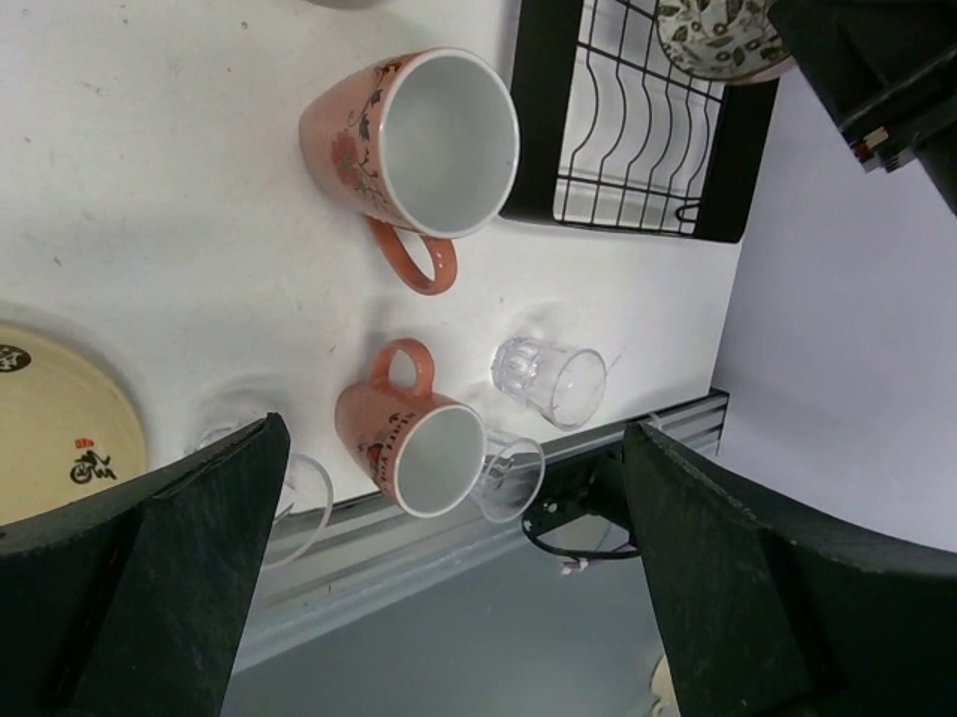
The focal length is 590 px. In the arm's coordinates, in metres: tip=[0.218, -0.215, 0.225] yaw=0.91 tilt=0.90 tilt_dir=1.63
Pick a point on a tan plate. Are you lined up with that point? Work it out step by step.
Tan plate: at (71, 432)
Where the gripper would land if lowered vertically: (176, 293)
Offset right in the image ≈ -0.058 m
Offset up in the image ≈ -0.059 m
Image right, in the arm's axes = (cos(yaw), sin(yaw)) = (cos(0.91), sin(0.91)) = (0.614, 0.790)
Image up, in the arm's axes = (-sin(yaw), cos(yaw)) = (-0.790, 0.614)
Move = offset right × image right + offset up × image up = -0.058 × (0.614, 0.790) + (-0.059) × (-0.790, 0.614) = (0.011, -0.082) m
Target = tip + move = (0.218, -0.215) + (0.011, -0.082) = (0.229, -0.297) m
Length of the move = √(0.011² + (-0.082)²) = 0.083 m
Lined up (within 0.02 m)? 0.083 ≥ 0.02, so no
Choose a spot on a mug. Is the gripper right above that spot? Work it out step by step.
Mug: at (410, 141)
Where the gripper would land if lowered vertically: (176, 293)
Offset right in the image ≈ 0.126 m
Offset up in the image ≈ 0.075 m
Image right, in the arm's axes = (cos(yaw), sin(yaw)) = (cos(0.91), sin(0.91)) = (0.614, 0.790)
Image up, in the arm's axes = (-sin(yaw), cos(yaw)) = (-0.790, 0.614)
Move = offset right × image right + offset up × image up = 0.126 × (0.614, 0.790) + 0.075 × (-0.790, 0.614) = (0.018, 0.146) m
Target = tip + move = (0.218, -0.215) + (0.018, 0.146) = (0.236, -0.069) m
Length of the move = √(0.018² + 0.146²) = 0.147 m
Lined up (within 0.02 m)? 0.147 ≥ 0.02, so no
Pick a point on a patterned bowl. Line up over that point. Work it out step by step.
Patterned bowl: at (719, 41)
Where the gripper would land if lowered vertically: (176, 293)
Offset right in the image ≈ 0.291 m
Offset up in the image ≈ 0.135 m
Image right, in the arm's axes = (cos(yaw), sin(yaw)) = (cos(0.91), sin(0.91)) = (0.614, 0.790)
Image up, in the arm's axes = (-sin(yaw), cos(yaw)) = (-0.790, 0.614)
Move = offset right × image right + offset up × image up = 0.291 × (0.614, 0.790) + 0.135 × (-0.790, 0.614) = (0.072, 0.313) m
Target = tip + move = (0.218, -0.215) + (0.072, 0.313) = (0.290, 0.098) m
Length of the move = √(0.072² + 0.313²) = 0.321 m
Lined up before the move (within 0.02 m)? 0.321 ≥ 0.02, so no
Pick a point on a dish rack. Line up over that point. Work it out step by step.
Dish rack: at (643, 148)
Where the gripper would land if lowered vertically: (176, 293)
Offset right in the image ≈ 0.383 m
Offset up in the image ≈ 0.075 m
Image right, in the arm's axes = (cos(yaw), sin(yaw)) = (cos(0.91), sin(0.91)) = (0.614, 0.790)
Image up, in the arm's axes = (-sin(yaw), cos(yaw)) = (-0.790, 0.614)
Move = offset right × image right + offset up × image up = 0.383 × (0.614, 0.790) + 0.075 × (-0.790, 0.614) = (0.176, 0.349) m
Target = tip + move = (0.218, -0.215) + (0.176, 0.349) = (0.394, 0.134) m
Length of the move = √(0.176² + 0.349²) = 0.391 m
Lined up before the move (within 0.02 m)? 0.391 ≥ 0.02, so no
